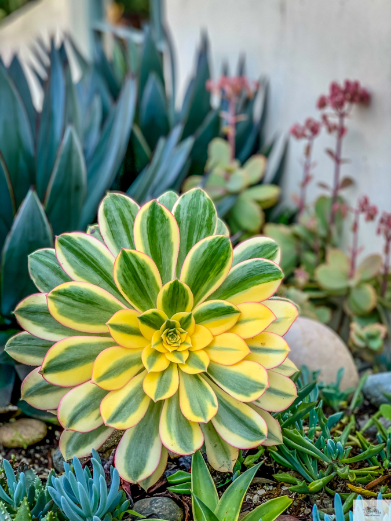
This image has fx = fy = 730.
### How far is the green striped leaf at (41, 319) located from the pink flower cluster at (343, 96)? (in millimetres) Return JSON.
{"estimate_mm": 575}

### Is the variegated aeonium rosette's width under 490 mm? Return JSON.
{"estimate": true}

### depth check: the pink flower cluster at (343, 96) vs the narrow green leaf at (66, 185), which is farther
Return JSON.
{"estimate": "pink flower cluster"}

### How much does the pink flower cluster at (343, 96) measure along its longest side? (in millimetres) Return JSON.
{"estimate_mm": 71}

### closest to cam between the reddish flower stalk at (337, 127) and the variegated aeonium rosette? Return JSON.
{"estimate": "variegated aeonium rosette"}

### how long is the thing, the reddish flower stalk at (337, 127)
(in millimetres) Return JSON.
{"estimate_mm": 203}

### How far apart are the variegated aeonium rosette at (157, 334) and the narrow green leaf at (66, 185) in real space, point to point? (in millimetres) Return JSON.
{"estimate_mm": 296}

